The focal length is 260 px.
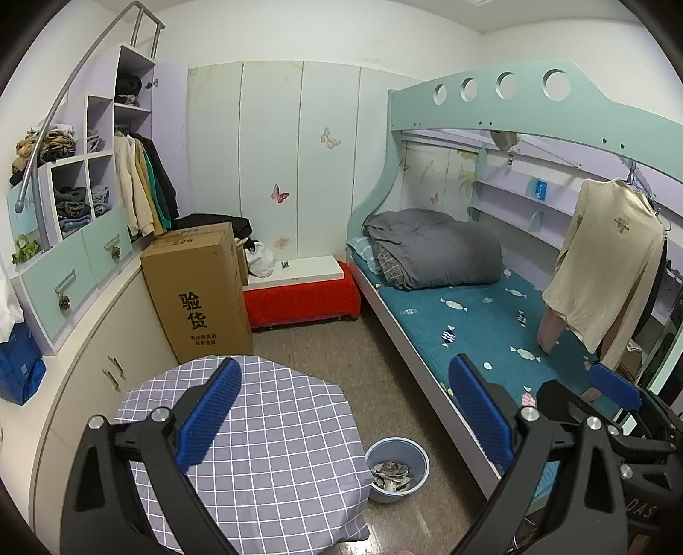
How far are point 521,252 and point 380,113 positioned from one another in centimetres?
148.9

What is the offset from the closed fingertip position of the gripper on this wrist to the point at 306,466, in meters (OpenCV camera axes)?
(-0.070, 0.304, 0.274)

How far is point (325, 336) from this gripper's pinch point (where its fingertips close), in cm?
168.7

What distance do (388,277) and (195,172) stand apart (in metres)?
1.44

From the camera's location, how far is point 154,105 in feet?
3.37

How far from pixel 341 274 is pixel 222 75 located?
5.323 feet

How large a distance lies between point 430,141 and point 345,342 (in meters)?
1.63

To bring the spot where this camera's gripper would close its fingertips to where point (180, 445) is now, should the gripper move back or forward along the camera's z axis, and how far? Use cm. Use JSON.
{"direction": "back", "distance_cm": 7.0}

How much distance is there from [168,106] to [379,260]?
68.04 inches

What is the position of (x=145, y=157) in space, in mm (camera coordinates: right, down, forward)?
(-1062, -686, 976)

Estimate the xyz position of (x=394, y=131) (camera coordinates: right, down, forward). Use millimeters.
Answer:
(356, -1094, 1611)

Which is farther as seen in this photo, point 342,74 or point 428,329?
point 342,74

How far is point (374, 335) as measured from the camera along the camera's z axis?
180.3cm

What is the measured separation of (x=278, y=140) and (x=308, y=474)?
1.76 m

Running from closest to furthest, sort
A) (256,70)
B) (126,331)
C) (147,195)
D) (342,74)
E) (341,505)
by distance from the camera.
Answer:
1. (341,505)
2. (126,331)
3. (147,195)
4. (256,70)
5. (342,74)

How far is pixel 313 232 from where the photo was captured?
74.83 inches

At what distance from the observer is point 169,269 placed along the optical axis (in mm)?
1015

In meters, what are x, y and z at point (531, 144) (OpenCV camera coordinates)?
(0.907, -0.684, 0.888)

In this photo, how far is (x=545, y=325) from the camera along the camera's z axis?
0.95 meters

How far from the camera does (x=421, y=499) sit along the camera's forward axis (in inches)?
32.12

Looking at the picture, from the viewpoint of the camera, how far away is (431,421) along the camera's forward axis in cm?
119.0

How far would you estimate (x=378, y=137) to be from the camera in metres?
1.66

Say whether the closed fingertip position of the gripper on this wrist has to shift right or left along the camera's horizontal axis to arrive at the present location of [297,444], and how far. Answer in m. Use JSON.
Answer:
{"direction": "left", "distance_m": 0.091}

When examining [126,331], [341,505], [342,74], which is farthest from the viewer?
[342,74]

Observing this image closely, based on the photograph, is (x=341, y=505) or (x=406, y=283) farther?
(x=406, y=283)

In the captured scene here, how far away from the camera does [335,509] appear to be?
32.8 cm

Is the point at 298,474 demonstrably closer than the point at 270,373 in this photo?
Yes
